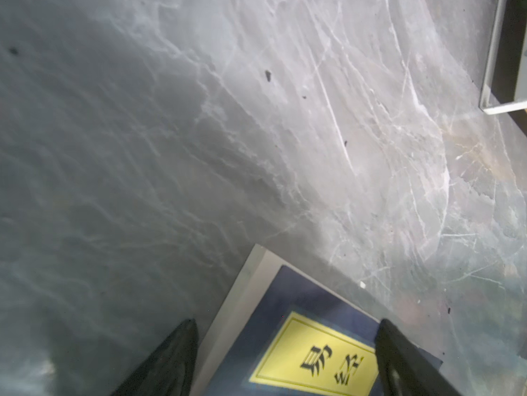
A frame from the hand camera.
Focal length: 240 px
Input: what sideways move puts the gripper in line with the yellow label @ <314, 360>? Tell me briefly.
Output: Roughly 0.5 inches to the right for the yellow label @ <314, 360>.
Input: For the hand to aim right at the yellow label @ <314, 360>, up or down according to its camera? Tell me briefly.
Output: Camera frame says down.
